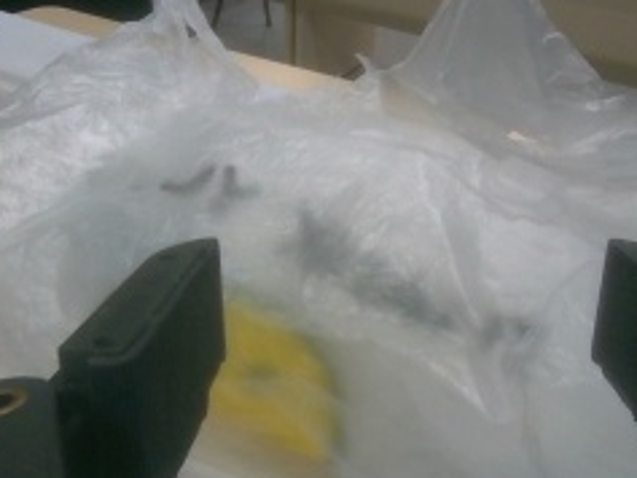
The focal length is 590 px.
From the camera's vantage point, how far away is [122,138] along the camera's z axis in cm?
33.5

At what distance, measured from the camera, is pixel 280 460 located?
0.24m

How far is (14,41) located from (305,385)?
1.749 feet

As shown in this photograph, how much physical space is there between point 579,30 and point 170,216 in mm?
1575

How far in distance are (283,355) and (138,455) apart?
16.6 cm

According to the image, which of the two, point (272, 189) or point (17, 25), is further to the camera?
point (17, 25)

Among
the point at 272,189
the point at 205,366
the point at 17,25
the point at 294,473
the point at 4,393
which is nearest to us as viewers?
the point at 4,393

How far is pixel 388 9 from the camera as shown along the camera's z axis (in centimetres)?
175.4

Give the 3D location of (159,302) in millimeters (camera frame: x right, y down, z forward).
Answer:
(-21, 8, 80)

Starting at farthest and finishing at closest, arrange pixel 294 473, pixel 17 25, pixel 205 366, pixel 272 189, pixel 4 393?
pixel 17 25
pixel 272 189
pixel 294 473
pixel 205 366
pixel 4 393

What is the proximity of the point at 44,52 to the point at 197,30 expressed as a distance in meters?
0.25

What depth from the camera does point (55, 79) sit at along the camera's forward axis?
1.157 feet

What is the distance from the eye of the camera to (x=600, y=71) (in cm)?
155.4

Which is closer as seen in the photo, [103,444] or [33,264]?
[103,444]

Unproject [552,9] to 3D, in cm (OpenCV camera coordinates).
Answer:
(63.2, -62.0, 152.7)

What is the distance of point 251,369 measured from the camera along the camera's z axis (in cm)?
23.9

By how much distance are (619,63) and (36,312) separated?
164.9 centimetres

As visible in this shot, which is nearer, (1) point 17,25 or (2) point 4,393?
(2) point 4,393

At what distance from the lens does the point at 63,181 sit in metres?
0.30

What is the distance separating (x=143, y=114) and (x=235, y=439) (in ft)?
0.66

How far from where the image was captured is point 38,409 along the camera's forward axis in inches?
2.54

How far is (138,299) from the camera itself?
0.267 ft

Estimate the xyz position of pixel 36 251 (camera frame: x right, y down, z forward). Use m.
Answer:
(-0.124, 0.005, 0.266)
